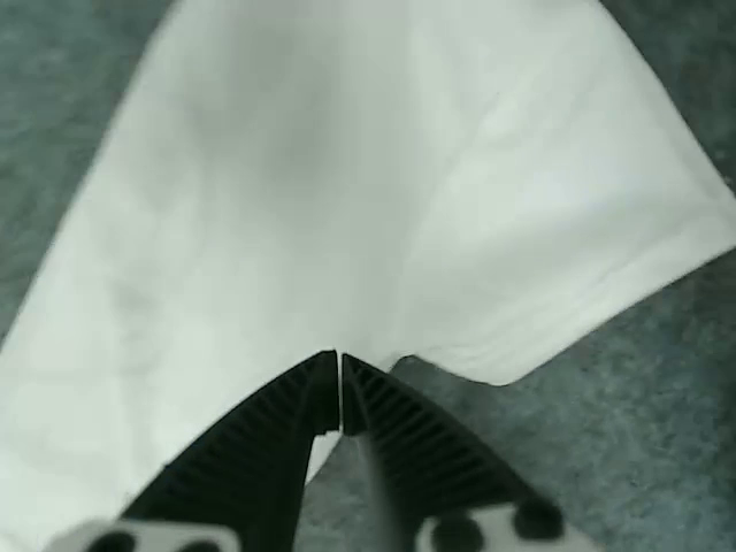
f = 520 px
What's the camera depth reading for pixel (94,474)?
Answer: Approximately 23.7 cm
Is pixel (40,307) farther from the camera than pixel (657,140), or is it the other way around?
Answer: Pixel (40,307)
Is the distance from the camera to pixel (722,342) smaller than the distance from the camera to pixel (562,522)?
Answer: No
